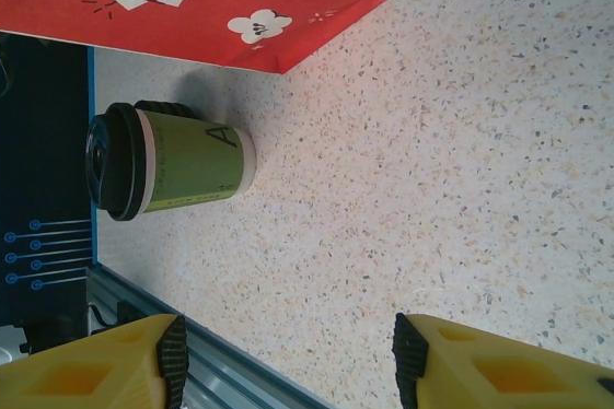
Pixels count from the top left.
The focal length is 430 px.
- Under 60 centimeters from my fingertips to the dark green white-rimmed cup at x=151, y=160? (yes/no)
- Yes
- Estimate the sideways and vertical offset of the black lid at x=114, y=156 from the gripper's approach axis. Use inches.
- Left by 4.6 inches; down by 1.8 inches
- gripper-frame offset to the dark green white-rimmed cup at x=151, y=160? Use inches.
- Left by 3.7 inches; down by 2.0 inches; forward by 8.0 inches
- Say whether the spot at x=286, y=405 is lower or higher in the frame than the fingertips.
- Lower
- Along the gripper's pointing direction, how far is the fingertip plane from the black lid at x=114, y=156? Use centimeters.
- ~19.7 centimeters
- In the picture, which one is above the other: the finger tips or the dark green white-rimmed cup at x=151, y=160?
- The dark green white-rimmed cup at x=151, y=160
